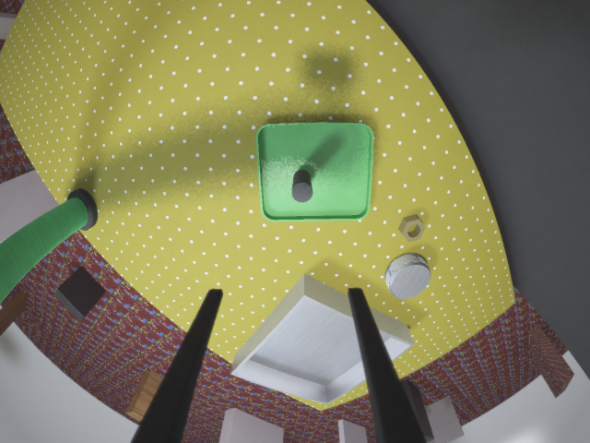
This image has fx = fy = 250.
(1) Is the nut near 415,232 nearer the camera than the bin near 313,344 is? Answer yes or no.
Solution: yes
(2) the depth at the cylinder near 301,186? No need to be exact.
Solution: 0.30m
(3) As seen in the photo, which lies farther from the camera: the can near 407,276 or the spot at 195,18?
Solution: the can near 407,276
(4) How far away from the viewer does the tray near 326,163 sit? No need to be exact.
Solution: 0.37m
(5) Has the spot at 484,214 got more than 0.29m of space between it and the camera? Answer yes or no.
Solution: yes
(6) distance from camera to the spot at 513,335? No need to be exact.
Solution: 1.50m
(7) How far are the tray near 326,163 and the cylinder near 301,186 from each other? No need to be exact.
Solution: 0.09m
